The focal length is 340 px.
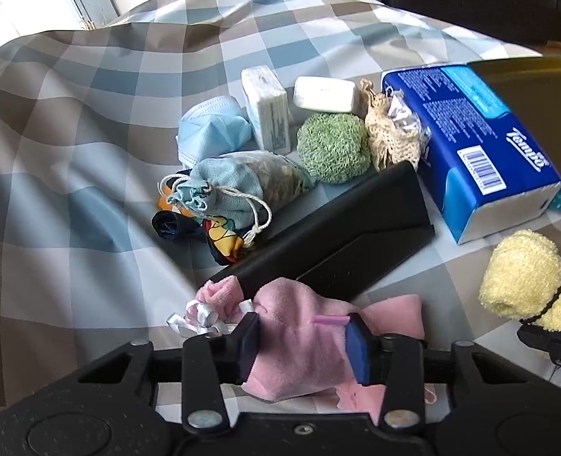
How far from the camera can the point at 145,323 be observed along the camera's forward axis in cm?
23.3

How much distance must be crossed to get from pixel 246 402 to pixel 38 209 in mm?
215

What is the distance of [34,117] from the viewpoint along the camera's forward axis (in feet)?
0.841

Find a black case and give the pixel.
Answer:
(338, 238)

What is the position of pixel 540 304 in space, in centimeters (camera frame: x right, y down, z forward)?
(13.3, 3.8, 13.1)

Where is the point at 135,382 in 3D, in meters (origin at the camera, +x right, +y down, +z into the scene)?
(-0.037, 0.038, 0.072)

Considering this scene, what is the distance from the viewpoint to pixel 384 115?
0.240 metres

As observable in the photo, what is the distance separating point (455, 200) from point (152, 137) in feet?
0.990

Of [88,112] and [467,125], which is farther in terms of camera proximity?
[88,112]

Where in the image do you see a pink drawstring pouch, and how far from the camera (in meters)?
(298, 341), 0.142 meters

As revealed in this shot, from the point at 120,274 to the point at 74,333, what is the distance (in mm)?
60

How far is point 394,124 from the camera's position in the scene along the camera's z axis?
22.2 cm

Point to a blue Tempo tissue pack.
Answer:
(477,148)

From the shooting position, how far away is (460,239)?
21.5 centimetres

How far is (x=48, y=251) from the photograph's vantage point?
0.694ft

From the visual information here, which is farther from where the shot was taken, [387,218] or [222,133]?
[222,133]

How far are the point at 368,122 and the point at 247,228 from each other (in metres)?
0.126

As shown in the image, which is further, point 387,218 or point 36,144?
point 36,144

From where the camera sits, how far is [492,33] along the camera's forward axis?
88.9 centimetres

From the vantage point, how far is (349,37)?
394 mm
